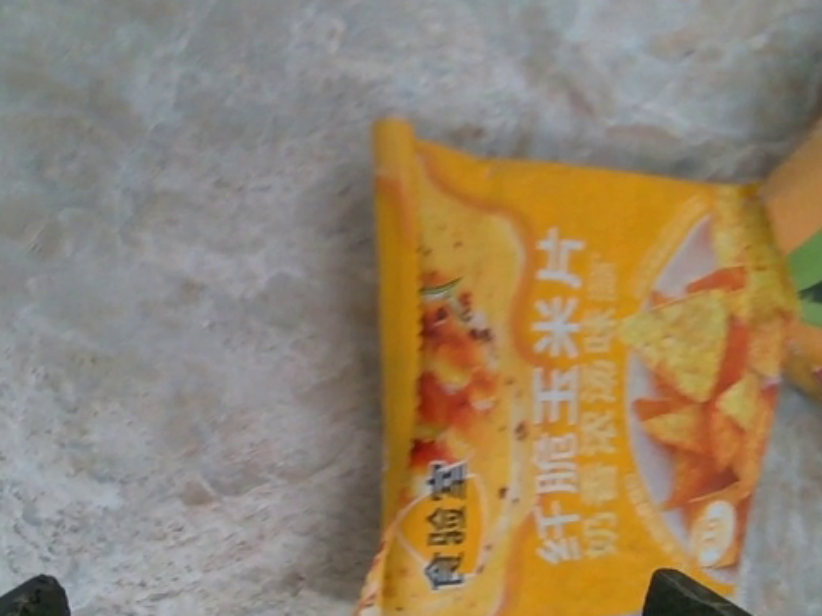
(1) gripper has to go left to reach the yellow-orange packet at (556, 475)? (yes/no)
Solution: No.
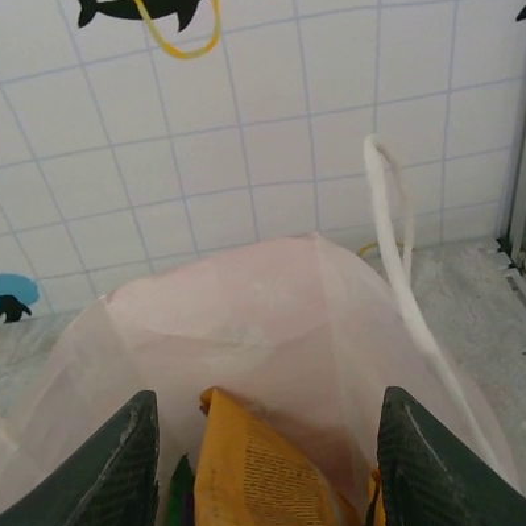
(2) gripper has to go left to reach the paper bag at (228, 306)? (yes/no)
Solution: Yes.
